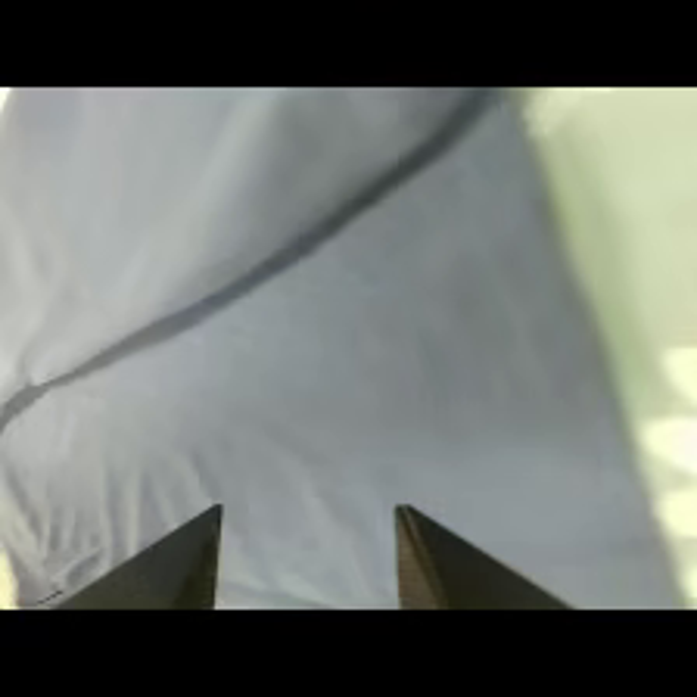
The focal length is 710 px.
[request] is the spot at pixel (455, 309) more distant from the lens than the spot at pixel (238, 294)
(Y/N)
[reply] N
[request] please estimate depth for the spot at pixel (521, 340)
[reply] approximately 21.4 centimeters
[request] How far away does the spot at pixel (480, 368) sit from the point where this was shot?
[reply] approximately 22.8 centimeters
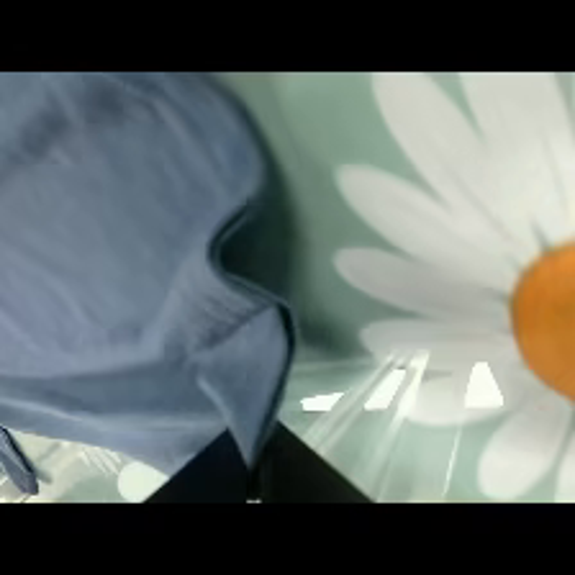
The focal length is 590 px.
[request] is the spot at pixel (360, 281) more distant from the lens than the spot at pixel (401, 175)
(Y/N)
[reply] Y
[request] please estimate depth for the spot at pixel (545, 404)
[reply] approximately 14.7 centimeters
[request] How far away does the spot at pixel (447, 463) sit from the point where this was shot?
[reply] approximately 18.2 centimeters
